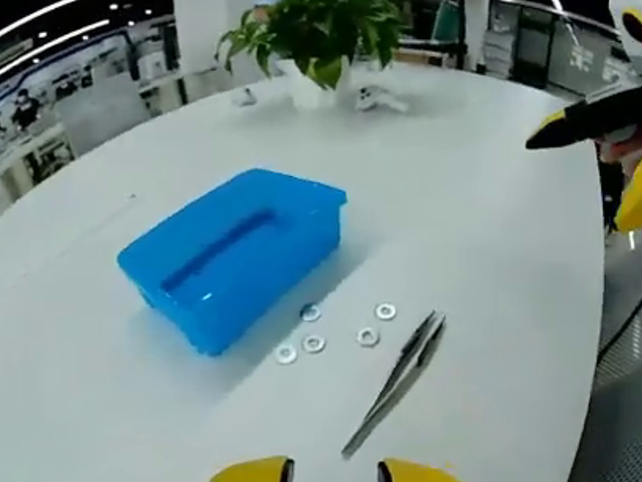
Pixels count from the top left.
* **camera range to the container near [229, 259]:** 30cm
* **camera range to the tweezers near [405, 371]:** 20cm
* **camera range to pixel [206, 77]:** 283cm
* **camera range to pixel [244, 112]:** 77cm
* **camera range to pixel [397, 251]:** 29cm
* **camera range to pixel [413, 432]:** 16cm
* **pixel [360, 223] range from camera:** 33cm
